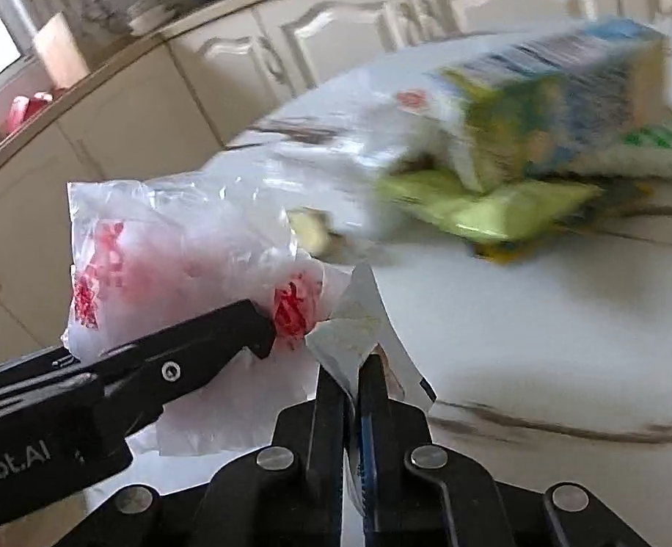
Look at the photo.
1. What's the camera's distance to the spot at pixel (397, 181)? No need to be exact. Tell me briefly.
Somewhere near 8 inches.
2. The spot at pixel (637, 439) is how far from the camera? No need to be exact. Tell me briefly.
Looks like 4 inches.
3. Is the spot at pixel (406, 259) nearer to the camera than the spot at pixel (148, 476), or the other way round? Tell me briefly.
It's the spot at pixel (148, 476).
